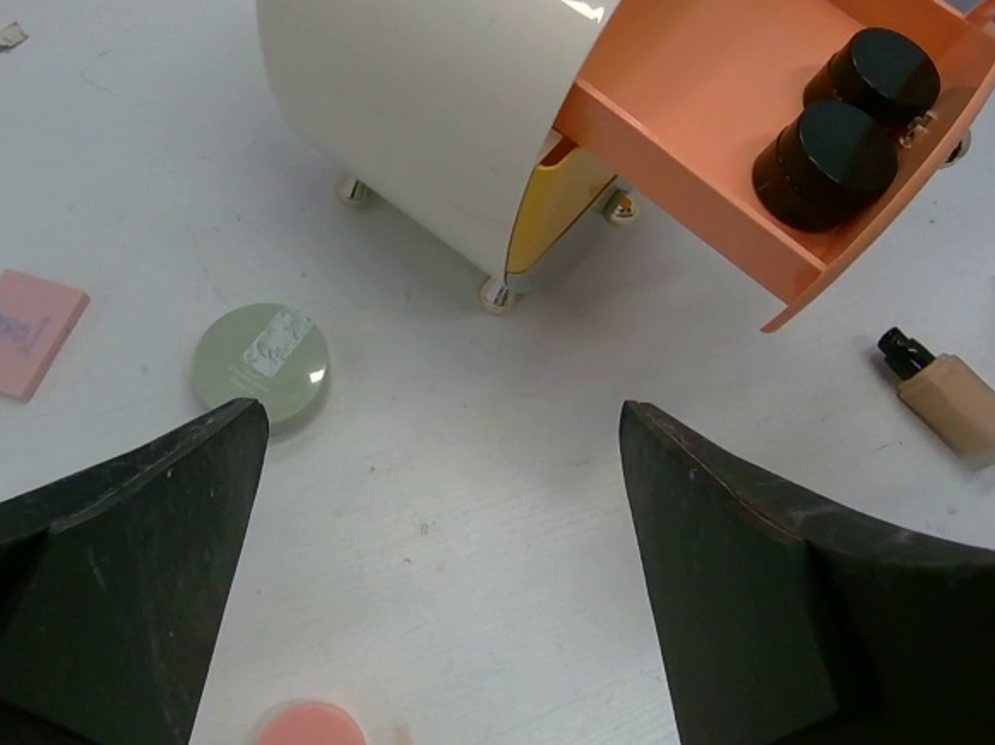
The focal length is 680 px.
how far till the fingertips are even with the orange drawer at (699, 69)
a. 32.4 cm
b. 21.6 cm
b. 21.6 cm
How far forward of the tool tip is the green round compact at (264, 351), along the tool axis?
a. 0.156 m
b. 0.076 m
a. 0.156 m
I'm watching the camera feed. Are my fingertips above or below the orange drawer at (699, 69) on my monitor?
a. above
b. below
b. below
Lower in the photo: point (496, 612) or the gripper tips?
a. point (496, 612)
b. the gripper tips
a. point (496, 612)
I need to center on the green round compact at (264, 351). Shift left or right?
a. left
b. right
a. left
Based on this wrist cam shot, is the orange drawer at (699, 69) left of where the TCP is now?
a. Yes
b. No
b. No
